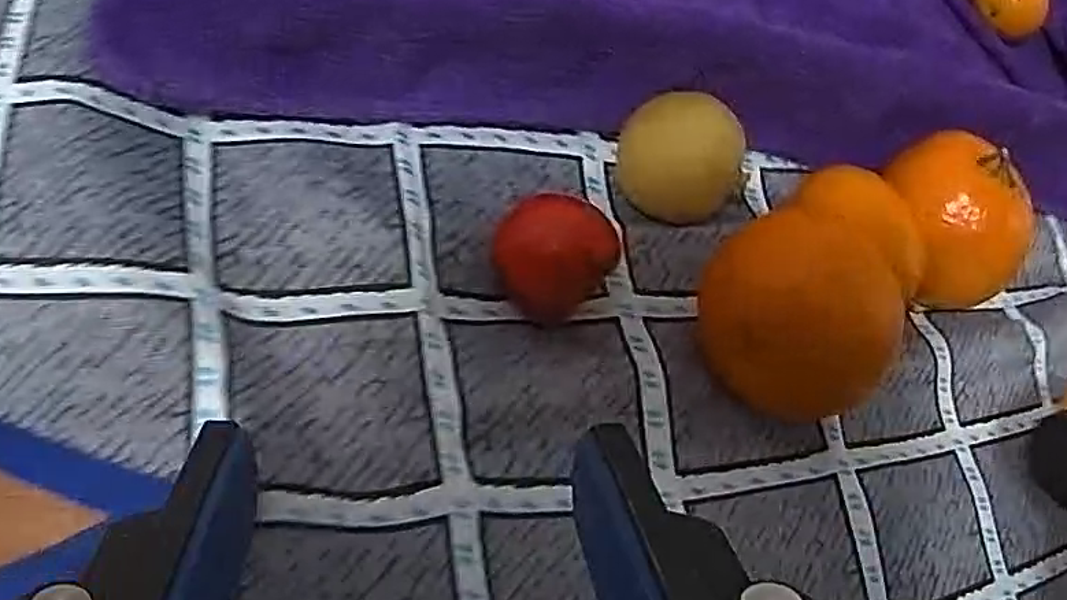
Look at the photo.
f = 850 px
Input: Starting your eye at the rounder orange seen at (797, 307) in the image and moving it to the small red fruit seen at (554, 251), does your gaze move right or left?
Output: left
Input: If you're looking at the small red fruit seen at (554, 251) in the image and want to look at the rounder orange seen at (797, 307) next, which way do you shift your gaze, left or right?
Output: right
